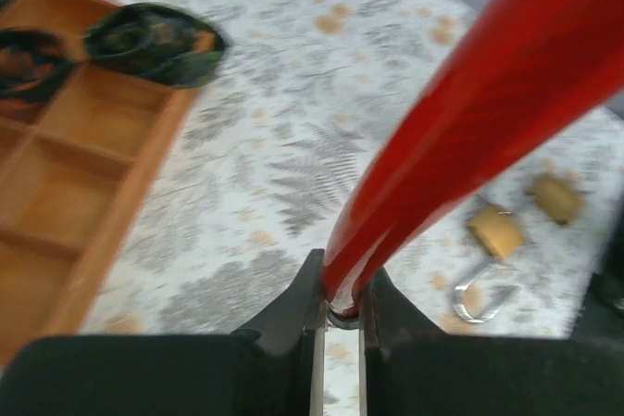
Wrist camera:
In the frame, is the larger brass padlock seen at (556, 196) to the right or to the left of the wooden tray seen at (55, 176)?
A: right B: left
A
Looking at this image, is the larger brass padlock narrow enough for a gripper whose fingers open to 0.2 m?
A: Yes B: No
A
